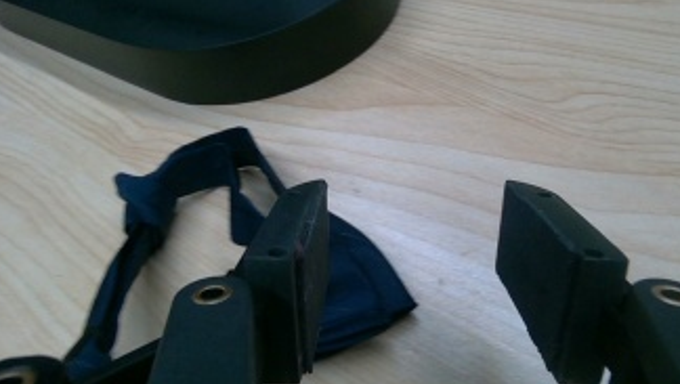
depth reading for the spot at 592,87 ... 17.1 cm
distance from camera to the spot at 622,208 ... 13.9 cm
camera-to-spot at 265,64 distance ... 19.1 cm
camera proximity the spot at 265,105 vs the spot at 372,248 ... the spot at 372,248
